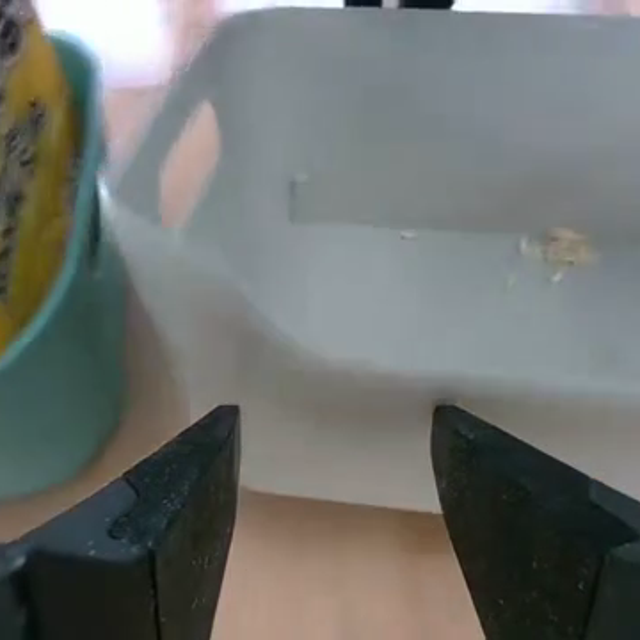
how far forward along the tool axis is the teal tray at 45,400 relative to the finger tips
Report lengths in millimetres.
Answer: 30
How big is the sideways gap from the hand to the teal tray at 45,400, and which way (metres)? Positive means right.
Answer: -0.068
